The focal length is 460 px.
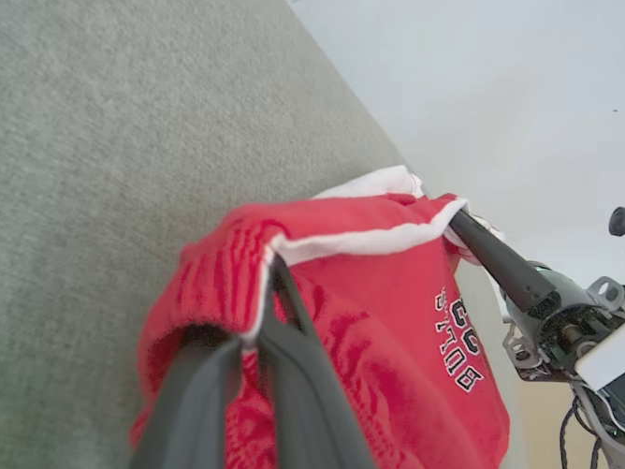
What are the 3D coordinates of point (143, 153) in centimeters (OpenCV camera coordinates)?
(-5.3, -2.6, 14.0)

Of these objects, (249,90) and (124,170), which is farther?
(249,90)

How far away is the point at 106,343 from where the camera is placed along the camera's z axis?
11.4cm

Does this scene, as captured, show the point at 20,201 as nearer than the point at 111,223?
Yes

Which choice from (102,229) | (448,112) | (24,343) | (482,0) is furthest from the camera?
(448,112)

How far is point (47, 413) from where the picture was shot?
0.322 feet

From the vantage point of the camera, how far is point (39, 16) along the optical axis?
11.7 centimetres

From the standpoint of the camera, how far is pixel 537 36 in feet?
1.938

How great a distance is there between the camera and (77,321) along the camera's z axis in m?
0.108

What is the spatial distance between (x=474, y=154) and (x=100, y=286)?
78.1cm

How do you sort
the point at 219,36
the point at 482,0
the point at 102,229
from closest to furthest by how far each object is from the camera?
1. the point at 102,229
2. the point at 219,36
3. the point at 482,0

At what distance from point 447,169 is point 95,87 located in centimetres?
78.5

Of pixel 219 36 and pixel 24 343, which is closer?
pixel 24 343

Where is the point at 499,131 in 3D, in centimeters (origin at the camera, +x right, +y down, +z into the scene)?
(28.3, -16.0, 75.7)

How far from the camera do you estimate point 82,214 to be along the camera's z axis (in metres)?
0.116

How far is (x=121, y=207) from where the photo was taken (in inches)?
5.03

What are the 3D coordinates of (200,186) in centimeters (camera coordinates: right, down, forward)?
(-4.0, -1.7, 16.1)

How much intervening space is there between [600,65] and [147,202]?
680mm

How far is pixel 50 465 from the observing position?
0.318ft

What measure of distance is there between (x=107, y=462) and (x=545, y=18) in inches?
25.20

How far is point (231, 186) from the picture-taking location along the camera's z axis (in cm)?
17.8

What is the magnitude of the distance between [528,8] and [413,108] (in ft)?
0.648

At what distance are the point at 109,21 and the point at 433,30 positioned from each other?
0.521m
